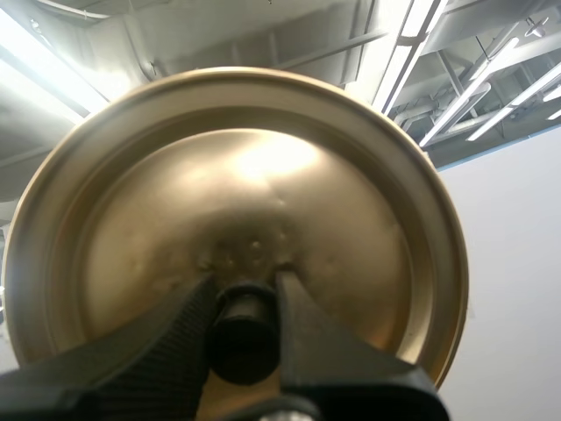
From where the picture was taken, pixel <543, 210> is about 0.50 meters away.
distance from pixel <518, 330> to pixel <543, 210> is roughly 0.18 meters
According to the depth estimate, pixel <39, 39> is 1.40 meters from the camera.
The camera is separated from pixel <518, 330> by 0.47 meters.
